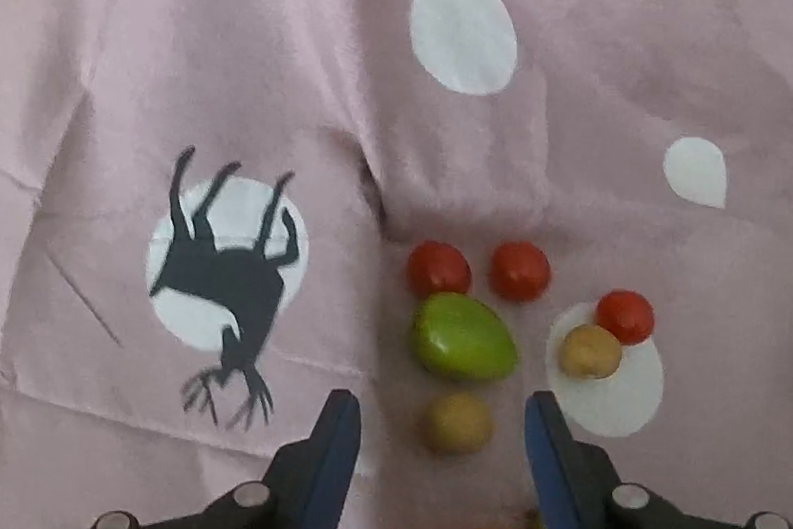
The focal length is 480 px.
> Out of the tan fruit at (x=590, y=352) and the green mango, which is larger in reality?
The green mango.
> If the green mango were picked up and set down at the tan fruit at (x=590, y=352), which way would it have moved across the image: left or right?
Right.
